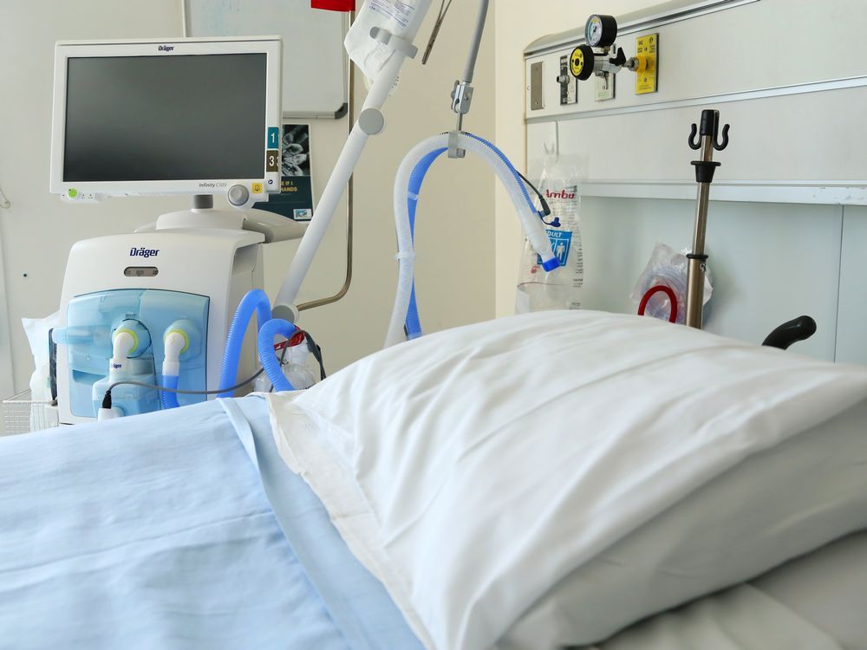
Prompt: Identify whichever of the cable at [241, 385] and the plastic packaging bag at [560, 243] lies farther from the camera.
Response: plastic packaging bag

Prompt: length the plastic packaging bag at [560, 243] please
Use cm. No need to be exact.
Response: 31

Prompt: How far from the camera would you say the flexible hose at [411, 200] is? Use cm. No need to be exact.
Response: 231

